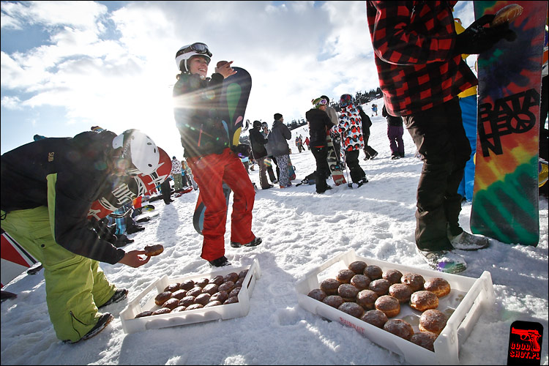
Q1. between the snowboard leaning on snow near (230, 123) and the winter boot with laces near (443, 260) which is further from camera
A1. snowboard leaning on snow

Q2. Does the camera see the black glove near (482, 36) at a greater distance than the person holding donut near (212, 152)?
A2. no

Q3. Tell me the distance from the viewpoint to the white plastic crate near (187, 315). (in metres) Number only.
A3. 1.33

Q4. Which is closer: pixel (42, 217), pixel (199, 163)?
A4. pixel (42, 217)

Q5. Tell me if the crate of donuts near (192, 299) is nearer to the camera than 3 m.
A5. yes

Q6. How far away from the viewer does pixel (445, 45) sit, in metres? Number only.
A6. 1.24

